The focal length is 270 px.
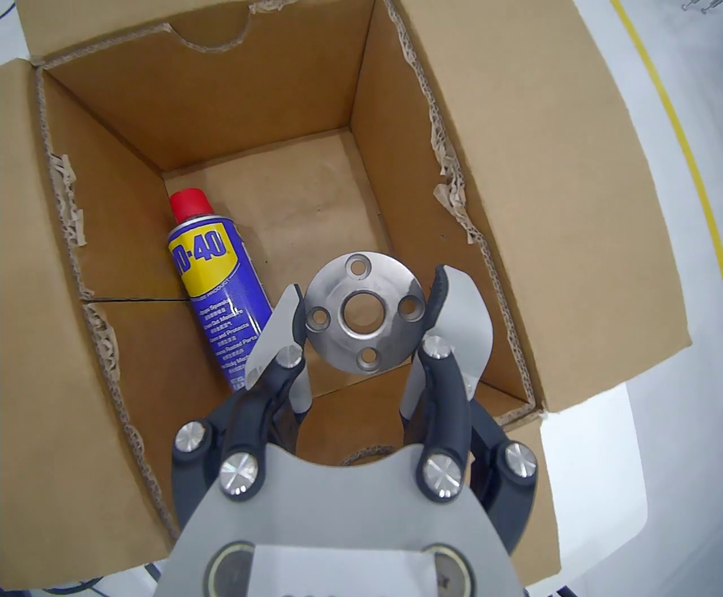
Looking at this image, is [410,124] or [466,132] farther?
[410,124]

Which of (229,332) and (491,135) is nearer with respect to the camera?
(491,135)

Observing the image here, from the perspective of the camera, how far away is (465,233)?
0.177m

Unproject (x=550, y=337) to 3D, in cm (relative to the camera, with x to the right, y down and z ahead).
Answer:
(12.6, 3.1, 16.4)

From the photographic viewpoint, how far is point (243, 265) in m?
0.240

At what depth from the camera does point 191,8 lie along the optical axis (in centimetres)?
14.4

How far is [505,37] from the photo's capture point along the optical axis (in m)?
0.163

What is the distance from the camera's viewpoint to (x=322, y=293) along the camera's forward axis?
11.6 cm

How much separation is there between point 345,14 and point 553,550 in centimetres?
40.3

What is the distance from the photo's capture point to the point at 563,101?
0.164 meters

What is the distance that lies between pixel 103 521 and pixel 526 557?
0.260 metres

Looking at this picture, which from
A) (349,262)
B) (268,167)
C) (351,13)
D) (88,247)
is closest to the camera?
(349,262)

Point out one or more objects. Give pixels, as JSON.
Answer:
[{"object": "round metal flange", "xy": [365, 320]}]

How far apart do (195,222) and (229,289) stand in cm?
6.4

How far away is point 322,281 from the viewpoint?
116 mm

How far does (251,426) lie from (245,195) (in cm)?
27.7

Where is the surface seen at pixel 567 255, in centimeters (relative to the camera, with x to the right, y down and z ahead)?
(13.8, -2.1, 16.3)

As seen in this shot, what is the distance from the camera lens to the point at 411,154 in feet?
0.695
